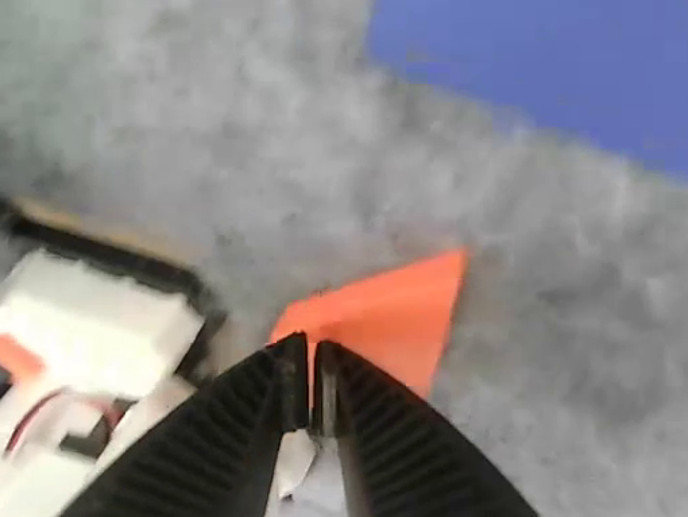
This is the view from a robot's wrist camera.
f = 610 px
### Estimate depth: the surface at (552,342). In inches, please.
4.6

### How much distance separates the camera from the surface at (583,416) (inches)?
5.1

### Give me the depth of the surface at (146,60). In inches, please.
4.1

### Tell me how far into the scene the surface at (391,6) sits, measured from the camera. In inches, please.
3.2

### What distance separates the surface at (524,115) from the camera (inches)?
3.3

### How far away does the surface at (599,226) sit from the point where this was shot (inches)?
3.7

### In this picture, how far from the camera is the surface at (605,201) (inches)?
3.6

